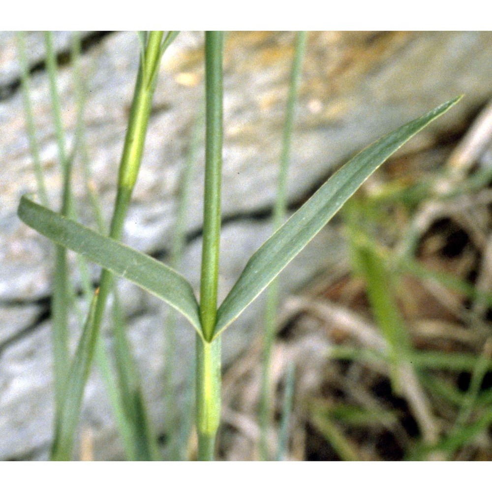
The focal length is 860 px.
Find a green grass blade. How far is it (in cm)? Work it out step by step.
Location: (276, 223)
Opposite edges: (261, 456), (302, 31)
Apparent span = √((302 − 261)² + (456 − 31)²) = 427 px
Physical span ≈ 10.1 cm
Distance from the camera = focal length × physical span / apparent span = 860 × 10.1 / 427 = 20.3 cm
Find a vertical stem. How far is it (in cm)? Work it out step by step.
Location: (211, 256)
Opposite edges: (205, 459), (214, 31)
Apparent span = √((214 − 205)² + (459 − 31)²) = 428 px
Physical span ≈ 6.0 cm
Distance from the camera = focal length × physical span / apparent span = 860 × 6.0 / 428 = 12.1 cm
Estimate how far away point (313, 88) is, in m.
0.267
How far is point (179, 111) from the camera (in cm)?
22.8
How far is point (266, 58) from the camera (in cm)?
23.9
